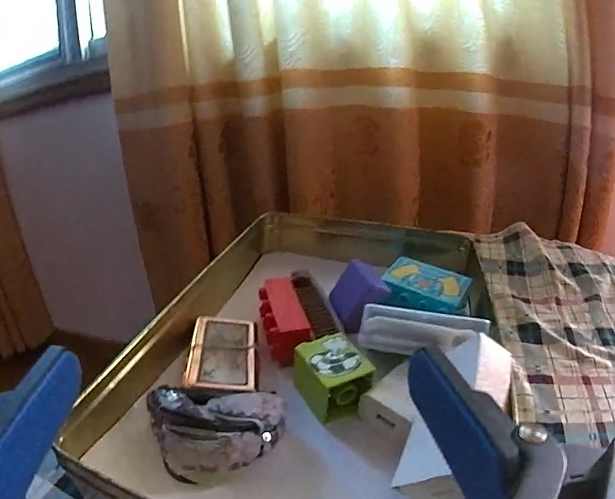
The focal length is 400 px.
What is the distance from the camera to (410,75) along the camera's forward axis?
0.593 metres

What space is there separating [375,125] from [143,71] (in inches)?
16.50

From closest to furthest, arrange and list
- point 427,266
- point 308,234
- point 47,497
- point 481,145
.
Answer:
1. point 47,497
2. point 427,266
3. point 308,234
4. point 481,145

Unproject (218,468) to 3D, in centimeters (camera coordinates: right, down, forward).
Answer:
(-3.9, 10.6, 16.7)

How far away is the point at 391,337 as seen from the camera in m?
0.225

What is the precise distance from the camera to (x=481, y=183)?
626mm

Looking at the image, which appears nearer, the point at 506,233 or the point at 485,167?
the point at 506,233

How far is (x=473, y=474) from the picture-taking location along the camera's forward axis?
0.073m

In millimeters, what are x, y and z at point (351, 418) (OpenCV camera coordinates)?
(27, 96, 213)

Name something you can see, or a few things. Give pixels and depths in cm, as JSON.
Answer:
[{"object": "red brick", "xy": [285, 322], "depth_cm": 24.7}, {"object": "small framed box", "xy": [223, 354], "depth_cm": 23.3}, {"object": "dark comb-like strip", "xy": [316, 305], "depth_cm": 26.9}, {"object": "teal brick", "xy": [426, 283], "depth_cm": 28.4}, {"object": "green brick", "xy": [336, 374], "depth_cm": 20.5}, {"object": "grey hair clip", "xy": [215, 432], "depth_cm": 16.6}]

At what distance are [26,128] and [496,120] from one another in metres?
1.138

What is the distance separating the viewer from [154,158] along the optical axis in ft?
2.218

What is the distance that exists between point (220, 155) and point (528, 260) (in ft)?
1.793

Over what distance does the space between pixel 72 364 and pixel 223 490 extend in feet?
0.385

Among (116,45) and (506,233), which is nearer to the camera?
(506,233)

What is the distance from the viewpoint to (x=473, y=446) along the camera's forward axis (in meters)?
0.075

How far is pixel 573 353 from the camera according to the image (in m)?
0.252

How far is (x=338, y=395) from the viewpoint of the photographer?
8.08 inches
